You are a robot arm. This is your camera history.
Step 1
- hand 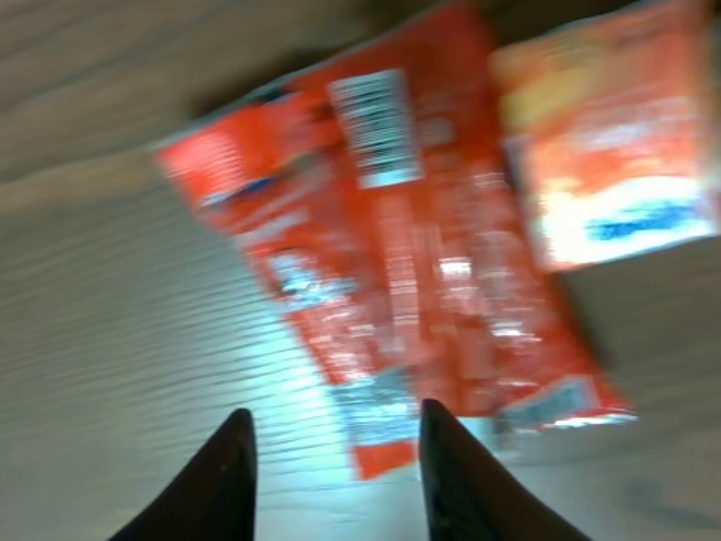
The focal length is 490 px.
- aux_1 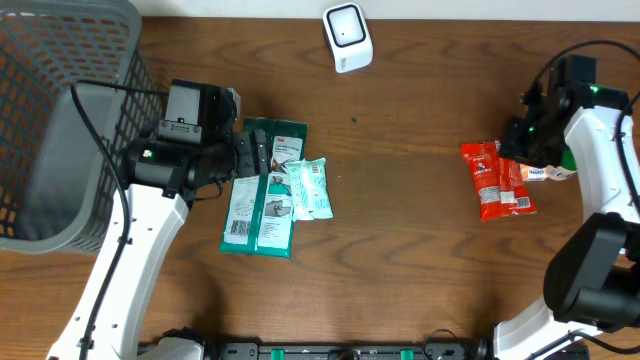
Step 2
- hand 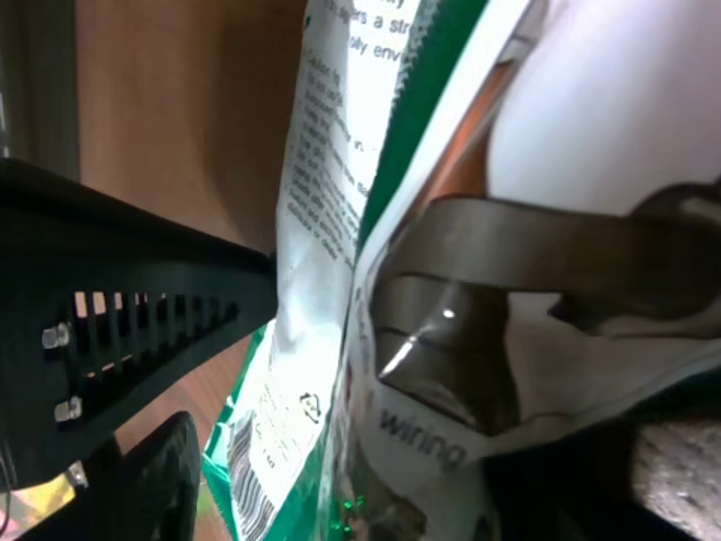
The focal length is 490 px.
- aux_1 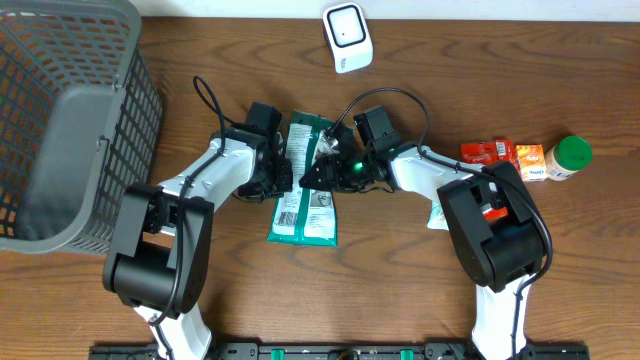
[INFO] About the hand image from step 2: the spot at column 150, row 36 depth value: 20.2 cm.
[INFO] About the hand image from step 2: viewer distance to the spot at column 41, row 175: 12.2 cm.
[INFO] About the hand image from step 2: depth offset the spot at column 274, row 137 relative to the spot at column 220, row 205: -3.4 cm.
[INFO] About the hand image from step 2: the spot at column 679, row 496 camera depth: 7.3 cm.
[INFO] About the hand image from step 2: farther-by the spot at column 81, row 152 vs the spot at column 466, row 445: 25.5 cm.
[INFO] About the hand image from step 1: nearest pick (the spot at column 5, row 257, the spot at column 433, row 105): The spot at column 433, row 105.
